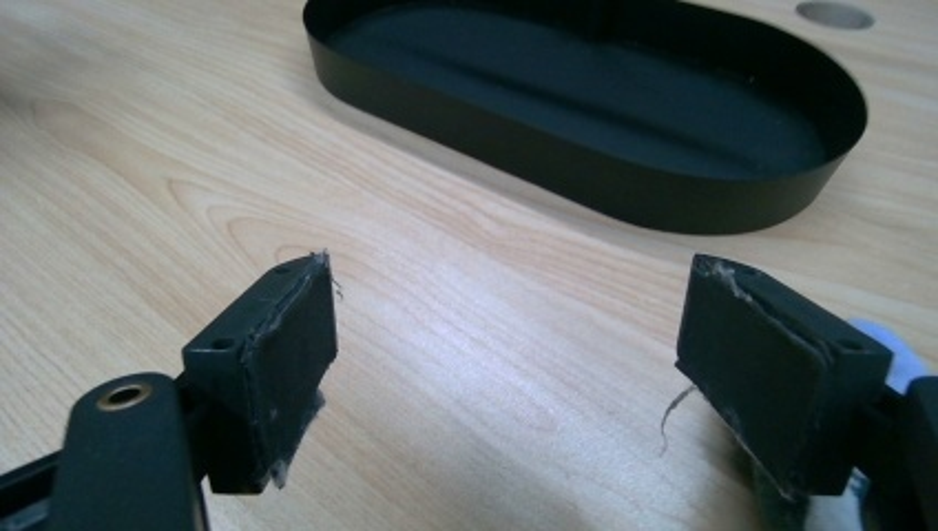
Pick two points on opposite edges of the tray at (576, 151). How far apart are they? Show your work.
Real size ≈ 22.4 cm
Edges: (374, 117), (866, 117)
Size in the image = 866 − 374 = 492 px
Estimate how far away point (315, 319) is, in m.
0.09
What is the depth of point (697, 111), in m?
0.26
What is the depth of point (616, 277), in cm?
18.3
